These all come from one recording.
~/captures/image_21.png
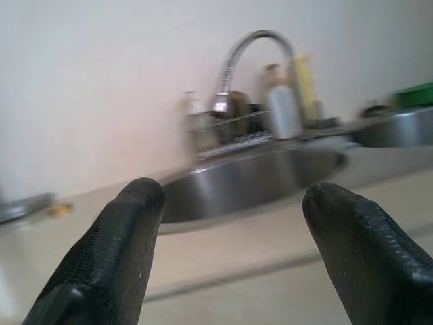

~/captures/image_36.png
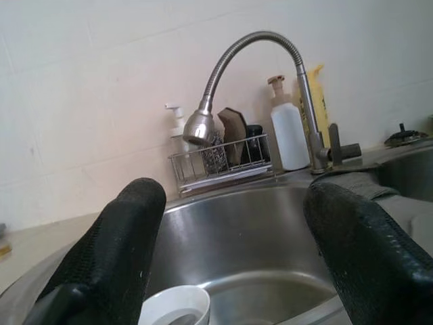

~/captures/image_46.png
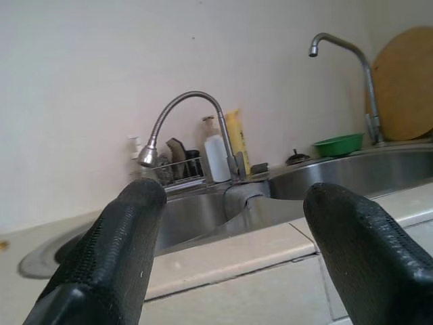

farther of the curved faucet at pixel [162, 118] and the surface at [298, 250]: the curved faucet at pixel [162, 118]
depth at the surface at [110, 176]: 83.2 centimeters
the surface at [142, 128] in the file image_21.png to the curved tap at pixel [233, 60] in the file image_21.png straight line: 34.7 centimeters
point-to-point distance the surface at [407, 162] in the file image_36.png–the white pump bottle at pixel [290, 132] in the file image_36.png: 21.5 centimeters
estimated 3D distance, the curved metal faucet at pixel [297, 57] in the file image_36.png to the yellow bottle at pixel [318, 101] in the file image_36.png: 12.4 centimeters
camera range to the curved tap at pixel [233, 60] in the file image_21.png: 54.1 centimeters
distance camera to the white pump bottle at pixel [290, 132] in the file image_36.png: 54.8 centimeters
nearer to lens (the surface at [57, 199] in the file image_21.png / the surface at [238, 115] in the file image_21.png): the surface at [238, 115] in the file image_21.png
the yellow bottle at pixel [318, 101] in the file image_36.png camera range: 56.2 centimeters
